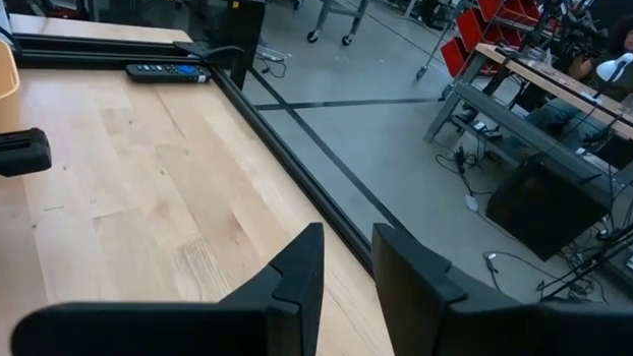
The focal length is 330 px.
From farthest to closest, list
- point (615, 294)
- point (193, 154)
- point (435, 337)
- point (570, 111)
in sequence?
point (570, 111), point (615, 294), point (193, 154), point (435, 337)

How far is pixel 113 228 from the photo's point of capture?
13.31 inches

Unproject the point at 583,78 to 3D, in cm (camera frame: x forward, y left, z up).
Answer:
(220.5, -182.6, 67.8)

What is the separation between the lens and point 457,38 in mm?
3553

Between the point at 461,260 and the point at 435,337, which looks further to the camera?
the point at 461,260

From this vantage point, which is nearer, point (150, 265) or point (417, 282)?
point (417, 282)

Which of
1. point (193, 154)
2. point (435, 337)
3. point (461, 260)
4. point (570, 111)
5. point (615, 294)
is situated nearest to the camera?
point (435, 337)

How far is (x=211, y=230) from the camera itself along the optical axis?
37.7cm

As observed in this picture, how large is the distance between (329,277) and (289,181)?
16.0 centimetres

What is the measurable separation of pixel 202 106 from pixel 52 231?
0.30 m

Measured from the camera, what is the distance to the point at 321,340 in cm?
32.3

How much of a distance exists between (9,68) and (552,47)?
3.05m

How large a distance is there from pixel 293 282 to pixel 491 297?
37 mm

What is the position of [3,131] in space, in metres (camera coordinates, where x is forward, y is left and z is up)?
(0.341, 0.327, 0.048)

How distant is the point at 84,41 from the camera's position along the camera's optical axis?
54.0cm

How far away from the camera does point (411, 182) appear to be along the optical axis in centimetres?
222.3

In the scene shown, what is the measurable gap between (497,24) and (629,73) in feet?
5.84

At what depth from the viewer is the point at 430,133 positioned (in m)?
2.82

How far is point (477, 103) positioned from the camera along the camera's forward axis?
2.48 meters

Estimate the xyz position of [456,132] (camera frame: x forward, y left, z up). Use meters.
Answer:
(3.147, -1.351, 0.437)

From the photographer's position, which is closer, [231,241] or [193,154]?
[231,241]

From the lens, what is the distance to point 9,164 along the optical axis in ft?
0.80

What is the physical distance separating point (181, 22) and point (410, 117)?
6.704 feet
